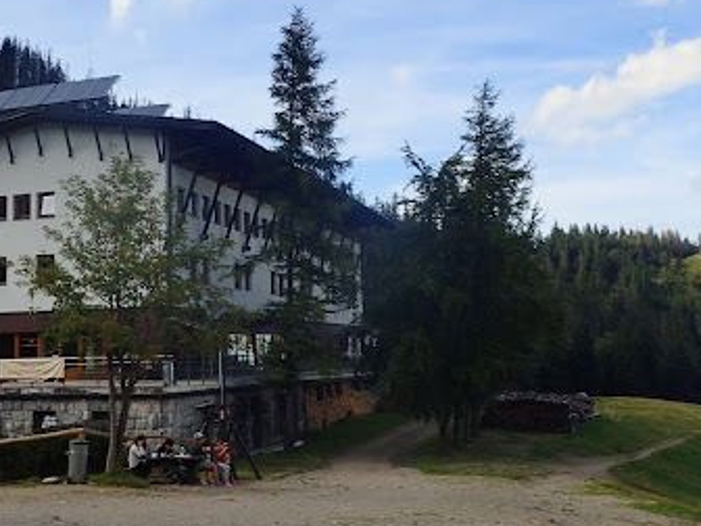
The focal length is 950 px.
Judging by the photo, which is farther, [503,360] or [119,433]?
[503,360]

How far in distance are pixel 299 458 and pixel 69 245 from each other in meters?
14.2

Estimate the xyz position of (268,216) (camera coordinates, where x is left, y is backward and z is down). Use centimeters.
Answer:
(440, -5021, -250)

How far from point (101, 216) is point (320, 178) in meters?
14.7

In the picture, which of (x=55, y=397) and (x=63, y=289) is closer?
(x=63, y=289)

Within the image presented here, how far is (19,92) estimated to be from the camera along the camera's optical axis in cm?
4878

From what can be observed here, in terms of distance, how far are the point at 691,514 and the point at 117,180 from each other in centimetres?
1840

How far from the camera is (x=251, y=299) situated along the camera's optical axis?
46.7 metres

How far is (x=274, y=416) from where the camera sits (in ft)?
142

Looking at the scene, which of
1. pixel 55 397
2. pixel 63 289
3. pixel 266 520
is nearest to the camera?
pixel 266 520

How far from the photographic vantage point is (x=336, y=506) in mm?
22657

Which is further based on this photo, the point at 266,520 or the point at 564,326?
the point at 564,326

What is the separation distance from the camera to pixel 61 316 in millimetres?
25763

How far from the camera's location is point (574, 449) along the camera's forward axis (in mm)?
41709

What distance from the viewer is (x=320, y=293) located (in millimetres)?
47065

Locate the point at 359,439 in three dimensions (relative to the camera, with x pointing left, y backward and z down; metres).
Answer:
(-0.39, -45.63, 8.39)

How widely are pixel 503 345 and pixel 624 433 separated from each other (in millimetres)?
15532

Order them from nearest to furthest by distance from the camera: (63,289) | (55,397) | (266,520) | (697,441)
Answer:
(266,520) → (63,289) → (55,397) → (697,441)

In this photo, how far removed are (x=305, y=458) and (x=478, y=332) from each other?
8.26 m

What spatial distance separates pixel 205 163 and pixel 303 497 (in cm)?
2112

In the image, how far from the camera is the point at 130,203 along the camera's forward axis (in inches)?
1063

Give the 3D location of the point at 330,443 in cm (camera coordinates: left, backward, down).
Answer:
(95, -4353, 822)

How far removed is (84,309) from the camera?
25.8 m
